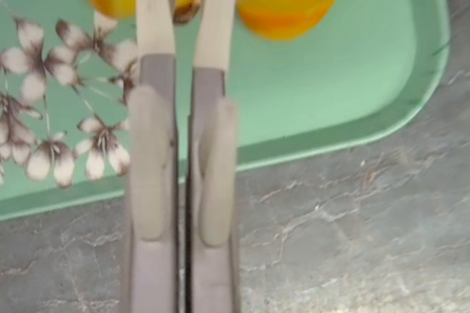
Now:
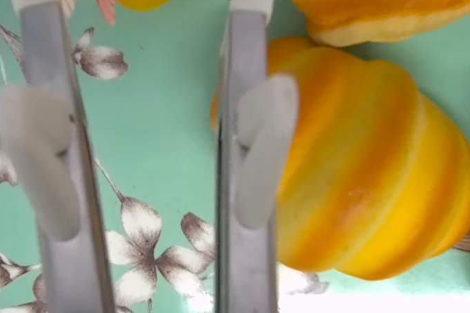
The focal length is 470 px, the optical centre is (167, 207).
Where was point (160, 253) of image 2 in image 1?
[45, 55]
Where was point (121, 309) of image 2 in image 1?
[25, 109]
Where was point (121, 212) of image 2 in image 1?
[18, 31]
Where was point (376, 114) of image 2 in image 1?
out of view
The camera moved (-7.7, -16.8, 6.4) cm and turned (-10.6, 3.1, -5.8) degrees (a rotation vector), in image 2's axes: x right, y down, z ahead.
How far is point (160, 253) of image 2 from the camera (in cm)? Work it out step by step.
In image 1: (45, 55)
Lens distortion: small, but non-square pixels can throw off triangulation
Estimated depth ≈ 20.5 cm
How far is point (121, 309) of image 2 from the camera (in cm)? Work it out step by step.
In image 1: (25, 109)
Lens distortion: small, but non-square pixels can throw off triangulation
Estimated depth ≈ 21.8 cm
